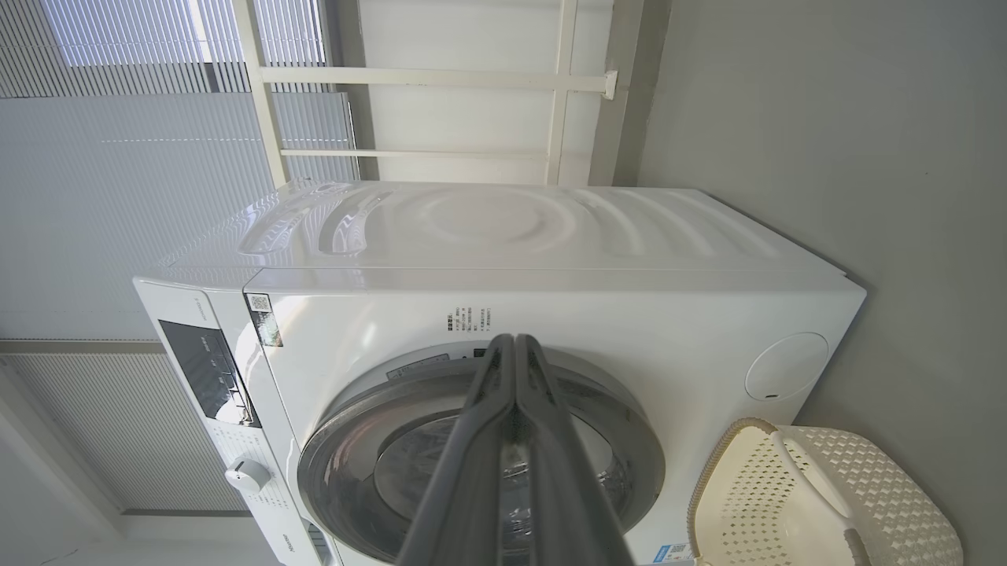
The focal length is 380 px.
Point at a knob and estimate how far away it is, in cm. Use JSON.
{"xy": [246, 474], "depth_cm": 46.2}
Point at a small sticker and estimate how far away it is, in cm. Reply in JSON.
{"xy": [260, 307], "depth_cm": 36.7}
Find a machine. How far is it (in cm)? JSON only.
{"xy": [330, 307], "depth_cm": 37.9}
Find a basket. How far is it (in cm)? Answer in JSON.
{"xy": [805, 525], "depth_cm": 52.3}
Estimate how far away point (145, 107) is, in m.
1.009
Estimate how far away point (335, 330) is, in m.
0.392
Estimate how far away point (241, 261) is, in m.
0.402
